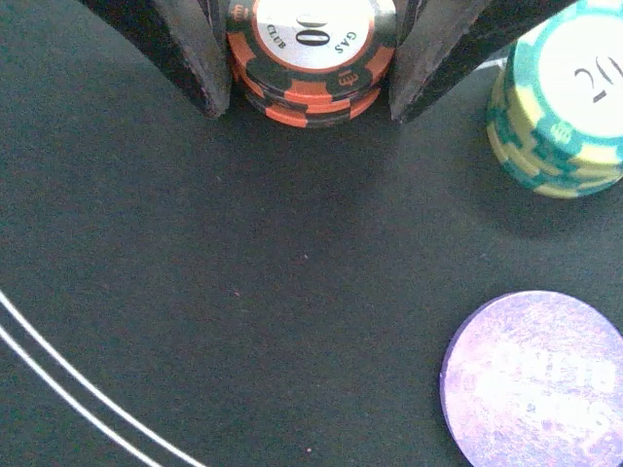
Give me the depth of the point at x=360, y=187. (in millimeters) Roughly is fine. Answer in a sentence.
Seen from the camera, the point at x=360, y=187 lies at a depth of 94 mm.
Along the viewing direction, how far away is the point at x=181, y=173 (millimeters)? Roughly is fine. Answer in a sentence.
The point at x=181, y=173 sits 93 mm from the camera.
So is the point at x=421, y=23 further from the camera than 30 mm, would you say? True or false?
True.
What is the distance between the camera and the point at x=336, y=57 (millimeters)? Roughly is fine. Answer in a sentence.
The point at x=336, y=57 lies at roughly 83 mm from the camera.
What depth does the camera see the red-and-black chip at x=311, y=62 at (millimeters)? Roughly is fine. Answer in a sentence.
The depth of the red-and-black chip at x=311, y=62 is 83 mm.
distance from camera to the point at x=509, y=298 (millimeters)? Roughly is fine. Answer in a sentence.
Measured from the camera, the point at x=509, y=298 is 90 mm away.
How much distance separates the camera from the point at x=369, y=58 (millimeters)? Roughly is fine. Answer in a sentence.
In this image, the depth of the point at x=369, y=58 is roughly 83 mm.
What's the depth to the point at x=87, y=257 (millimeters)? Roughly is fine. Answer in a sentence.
The camera sees the point at x=87, y=257 at a depth of 90 mm.
